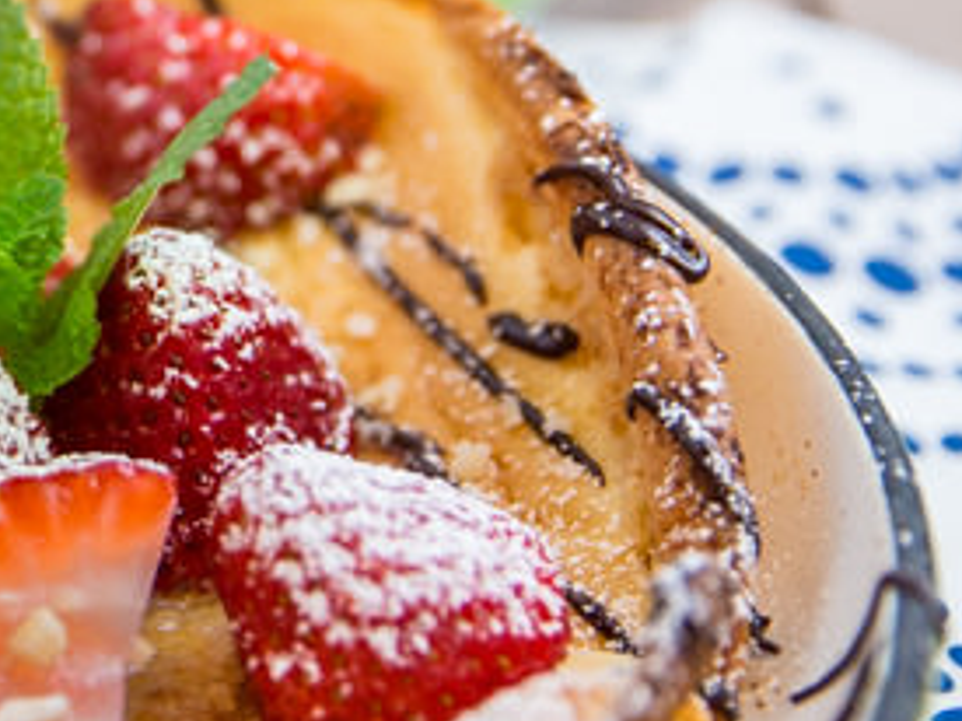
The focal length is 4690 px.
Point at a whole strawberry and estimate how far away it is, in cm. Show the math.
Position in the image: (376, 596)
Endpoints: (211, 547), (564, 652)
Size in pixels = √((564 - 211)² + (652 - 547)²) = 368 px
Physical size ≈ 3.0 cm
Depth = focal length × physical size / size in pixels = 4690 × 3.0 / 368 = 38.2 cm
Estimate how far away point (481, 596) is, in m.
0.380
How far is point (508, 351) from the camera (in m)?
0.429
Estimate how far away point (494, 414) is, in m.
0.425
